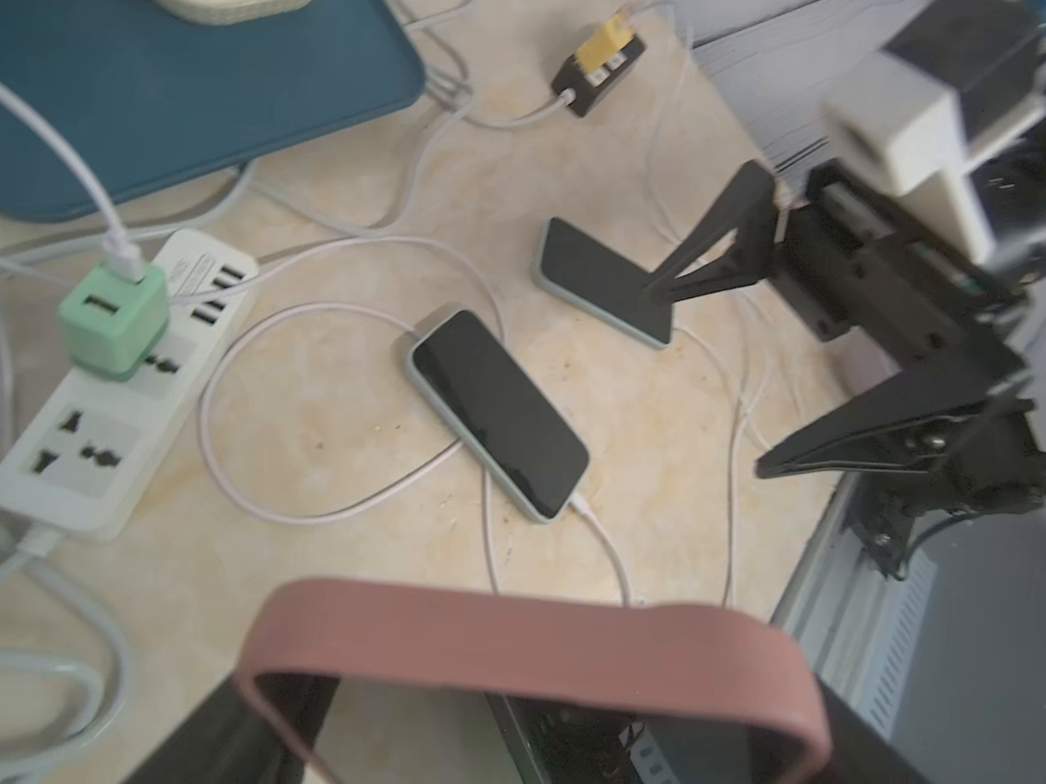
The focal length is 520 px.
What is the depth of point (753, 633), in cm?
6.7
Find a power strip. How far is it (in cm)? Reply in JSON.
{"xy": [71, 478], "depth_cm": 23.2}
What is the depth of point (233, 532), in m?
0.278
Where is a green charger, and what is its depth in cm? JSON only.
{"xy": [112, 313], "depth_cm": 22.2}
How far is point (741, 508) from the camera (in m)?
0.449
